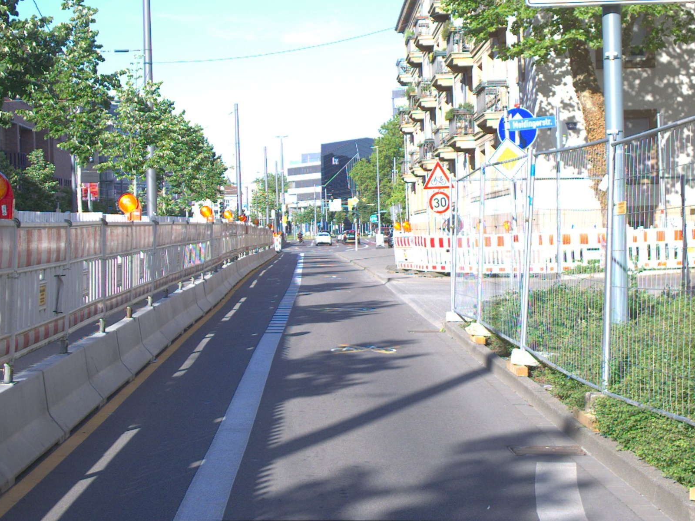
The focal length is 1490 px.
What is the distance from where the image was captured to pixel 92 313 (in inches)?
498

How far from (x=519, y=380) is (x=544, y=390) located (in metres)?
1.33

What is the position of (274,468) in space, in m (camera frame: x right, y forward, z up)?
(-0.47, 9.54, -1.32)

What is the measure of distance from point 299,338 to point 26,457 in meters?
10.8

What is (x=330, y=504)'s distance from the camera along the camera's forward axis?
844 centimetres

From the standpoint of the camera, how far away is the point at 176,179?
52.4 m

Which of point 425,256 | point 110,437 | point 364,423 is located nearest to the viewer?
point 110,437

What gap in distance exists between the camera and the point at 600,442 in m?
10.2

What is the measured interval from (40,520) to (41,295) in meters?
2.65

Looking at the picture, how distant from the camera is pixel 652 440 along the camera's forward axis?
30.2 feet

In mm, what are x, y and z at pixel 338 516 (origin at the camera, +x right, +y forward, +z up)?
(-48, 7974, -1362)

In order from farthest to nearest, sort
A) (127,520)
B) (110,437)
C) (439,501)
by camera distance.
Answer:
(110,437) → (439,501) → (127,520)

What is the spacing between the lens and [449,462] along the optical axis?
10026 mm

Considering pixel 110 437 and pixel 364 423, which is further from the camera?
pixel 364 423

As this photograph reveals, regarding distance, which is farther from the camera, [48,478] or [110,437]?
[110,437]

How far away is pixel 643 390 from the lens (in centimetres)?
1012

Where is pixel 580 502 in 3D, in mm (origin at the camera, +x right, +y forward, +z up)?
(1316, 8446, -1361)

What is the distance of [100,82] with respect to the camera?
105 feet

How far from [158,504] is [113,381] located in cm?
486

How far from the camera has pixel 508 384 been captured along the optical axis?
14.4m

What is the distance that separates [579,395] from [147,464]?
3946 mm

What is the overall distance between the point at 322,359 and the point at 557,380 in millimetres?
3911

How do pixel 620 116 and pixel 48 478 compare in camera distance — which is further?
pixel 620 116
